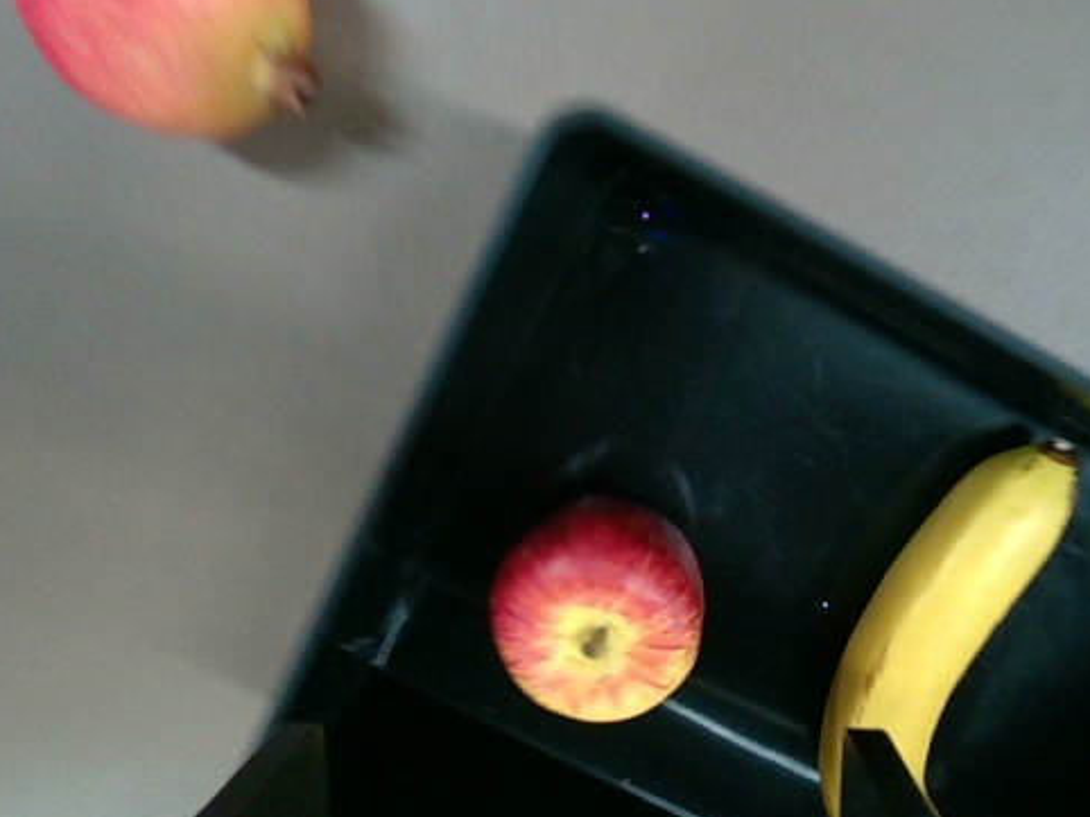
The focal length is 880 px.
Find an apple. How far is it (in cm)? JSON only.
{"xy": [598, 607], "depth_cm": 27.2}
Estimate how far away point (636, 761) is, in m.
0.37
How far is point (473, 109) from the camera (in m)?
0.30
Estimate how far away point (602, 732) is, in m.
0.36
